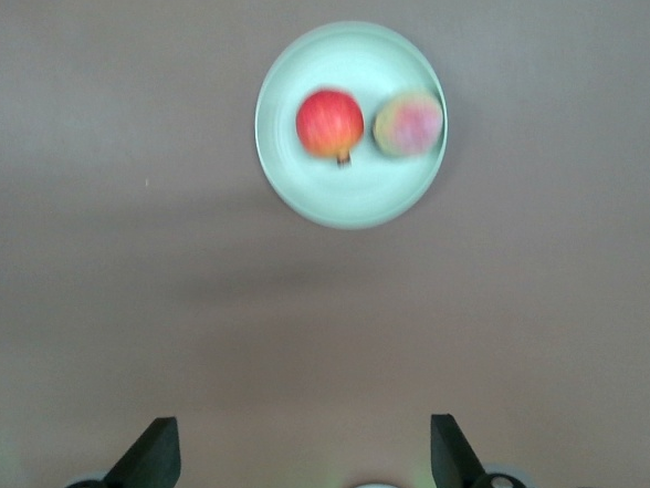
Work out how much the end effector should move sideways and vertically to point at the green plate at pixel (x=343, y=66). (Unit: centimetres)
Answer: right by 3 centimeters, up by 25 centimeters
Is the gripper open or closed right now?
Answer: Open
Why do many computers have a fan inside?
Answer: The fan moves air through the computer to keep its parts from overheating.
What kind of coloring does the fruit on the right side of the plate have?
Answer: Blended pink and yellow-green
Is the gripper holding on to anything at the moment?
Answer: No, there is nothing between its fingers.
